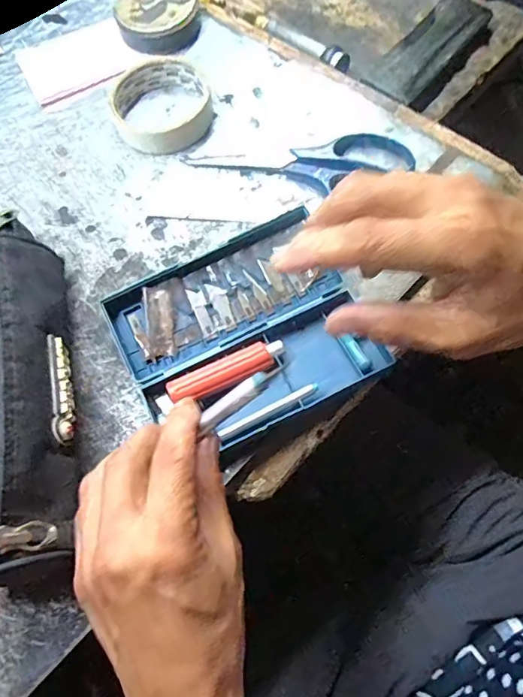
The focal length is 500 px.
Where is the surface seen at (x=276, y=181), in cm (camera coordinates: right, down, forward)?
(1.2, -13.2, 40.0)

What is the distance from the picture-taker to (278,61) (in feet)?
1.490

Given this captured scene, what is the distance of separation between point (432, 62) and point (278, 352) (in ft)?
1.063

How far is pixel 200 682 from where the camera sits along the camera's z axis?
21.1 cm

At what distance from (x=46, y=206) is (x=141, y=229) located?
3.35 inches

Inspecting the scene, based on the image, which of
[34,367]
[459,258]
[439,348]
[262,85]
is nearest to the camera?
[459,258]

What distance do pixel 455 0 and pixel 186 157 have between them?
1.029 feet

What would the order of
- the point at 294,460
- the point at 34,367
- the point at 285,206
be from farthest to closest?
the point at 285,206, the point at 294,460, the point at 34,367

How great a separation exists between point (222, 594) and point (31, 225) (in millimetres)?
323

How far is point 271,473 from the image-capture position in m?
0.321

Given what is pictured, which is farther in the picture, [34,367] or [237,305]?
[237,305]

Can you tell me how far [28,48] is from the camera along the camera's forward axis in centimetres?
48.0

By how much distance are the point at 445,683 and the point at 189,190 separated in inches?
16.54

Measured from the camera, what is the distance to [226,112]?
43.8 centimetres

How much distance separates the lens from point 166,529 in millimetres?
212

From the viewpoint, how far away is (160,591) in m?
0.208

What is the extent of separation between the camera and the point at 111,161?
42.5 centimetres

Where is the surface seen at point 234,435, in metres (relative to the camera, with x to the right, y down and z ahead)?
(-0.017, 0.055, 0.316)

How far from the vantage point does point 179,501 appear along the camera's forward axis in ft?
0.727

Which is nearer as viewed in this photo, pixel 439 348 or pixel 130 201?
pixel 439 348

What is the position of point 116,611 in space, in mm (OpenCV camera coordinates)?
(-63, 114, 215)

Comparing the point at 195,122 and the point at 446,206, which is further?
the point at 195,122

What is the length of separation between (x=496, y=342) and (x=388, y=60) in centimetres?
34.8
